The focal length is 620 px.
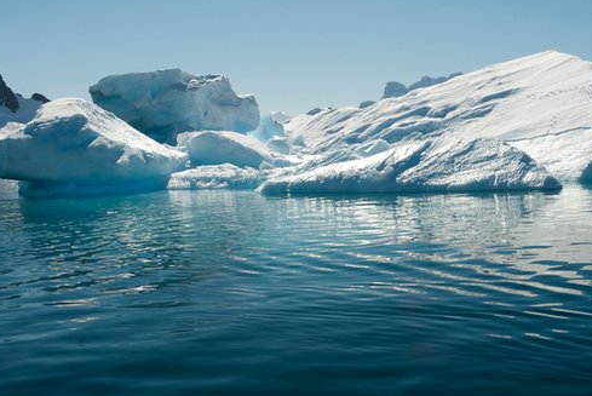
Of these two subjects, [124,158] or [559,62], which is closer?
[124,158]

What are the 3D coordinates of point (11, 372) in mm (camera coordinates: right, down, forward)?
(-2723, 1698, 6427)

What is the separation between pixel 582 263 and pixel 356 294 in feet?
13.3

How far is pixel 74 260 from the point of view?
13611mm

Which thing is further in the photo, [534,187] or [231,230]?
[534,187]

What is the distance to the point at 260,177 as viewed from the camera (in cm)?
3820

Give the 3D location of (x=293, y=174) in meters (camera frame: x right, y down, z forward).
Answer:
(-0.05, -1.18, 32.48)

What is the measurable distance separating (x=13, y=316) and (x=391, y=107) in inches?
1944

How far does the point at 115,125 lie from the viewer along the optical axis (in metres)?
37.5

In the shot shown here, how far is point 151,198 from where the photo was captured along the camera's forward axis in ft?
110

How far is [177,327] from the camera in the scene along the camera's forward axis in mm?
7611

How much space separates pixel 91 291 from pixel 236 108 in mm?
65565

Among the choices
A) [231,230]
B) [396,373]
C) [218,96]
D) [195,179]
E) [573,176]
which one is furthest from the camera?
[218,96]

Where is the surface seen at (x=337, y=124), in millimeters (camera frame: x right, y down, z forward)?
(4556, -7960, 67139)

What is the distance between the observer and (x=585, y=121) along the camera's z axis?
32.1m

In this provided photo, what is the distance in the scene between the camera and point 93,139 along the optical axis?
111ft

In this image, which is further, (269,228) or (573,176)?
(573,176)

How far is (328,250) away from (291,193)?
1715cm

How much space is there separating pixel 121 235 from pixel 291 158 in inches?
1260

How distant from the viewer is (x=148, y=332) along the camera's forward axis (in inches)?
295

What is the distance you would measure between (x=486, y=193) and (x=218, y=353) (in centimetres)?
2017

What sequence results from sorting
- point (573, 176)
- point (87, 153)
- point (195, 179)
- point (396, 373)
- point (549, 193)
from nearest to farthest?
point (396, 373) < point (549, 193) < point (573, 176) < point (87, 153) < point (195, 179)

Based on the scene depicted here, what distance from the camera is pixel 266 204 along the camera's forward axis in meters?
26.1
